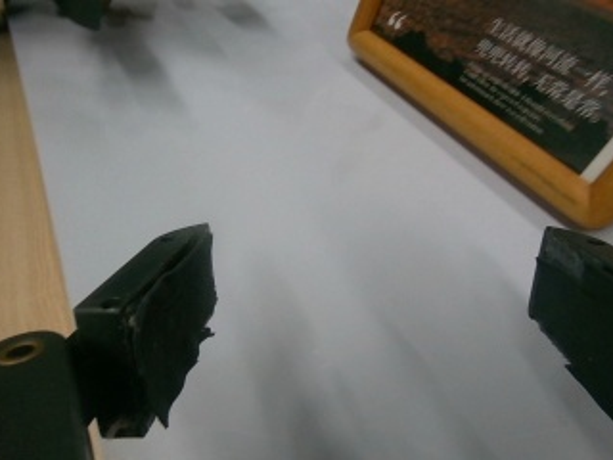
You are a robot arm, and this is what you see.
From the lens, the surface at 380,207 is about 174 millimeters away.
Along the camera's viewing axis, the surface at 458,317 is 140 millimeters out.
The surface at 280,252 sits 164 millimeters from the camera.
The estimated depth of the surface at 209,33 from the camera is 283 millimeters.
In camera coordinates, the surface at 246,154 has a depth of 202 millimeters.
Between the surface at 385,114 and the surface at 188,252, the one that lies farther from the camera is the surface at 385,114.
